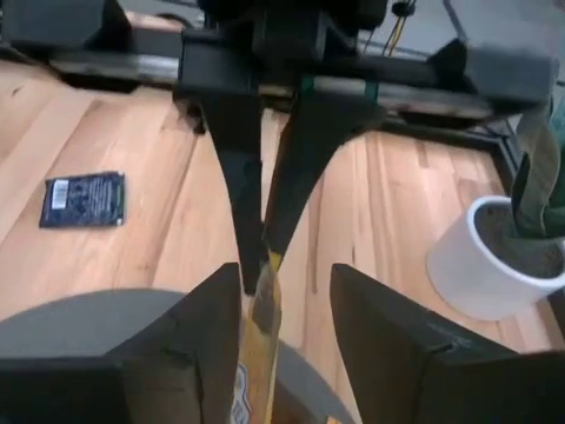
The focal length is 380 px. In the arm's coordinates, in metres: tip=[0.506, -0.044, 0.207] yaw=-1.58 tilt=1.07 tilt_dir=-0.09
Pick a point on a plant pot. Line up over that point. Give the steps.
Plant pot: pixel (485, 287)
Where the gripper would land: (274, 315)
Offset right in the image ≈ 0.213 m
Offset up in the image ≈ 0.106 m
Image right, in the arm's axes = (cos(yaw), sin(yaw)) = (cos(-1.58), sin(-1.58)) = (-0.009, -1.000)
Image up, in the arm's axes = (-sin(yaw), cos(yaw)) = (1.000, -0.009)
Move = offset right * image right + offset up * image up = 0.213 * (-0.009, -1.000) + 0.106 * (1.000, -0.009) = (0.104, -0.214) m
New position = tip + move = (0.506, -0.044) + (0.104, -0.214) = (0.610, -0.258) m
Length of the move = sqrt(0.104^2 + (-0.214)^2) = 0.238 m
Lined up already (within 0.02 m)? 0.238 >= 0.02, so no
